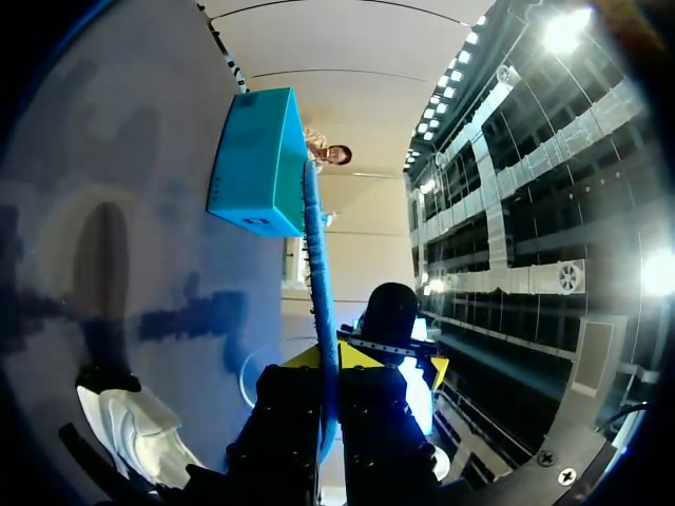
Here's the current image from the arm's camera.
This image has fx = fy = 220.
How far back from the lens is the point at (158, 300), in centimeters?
24.3 centimeters.
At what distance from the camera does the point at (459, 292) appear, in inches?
190.0 inches.
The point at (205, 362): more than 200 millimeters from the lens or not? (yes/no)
Yes.
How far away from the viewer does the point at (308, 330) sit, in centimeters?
220.4 centimeters.
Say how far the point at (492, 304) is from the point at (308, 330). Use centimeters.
383.4 centimeters.
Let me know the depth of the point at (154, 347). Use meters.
0.220 meters.
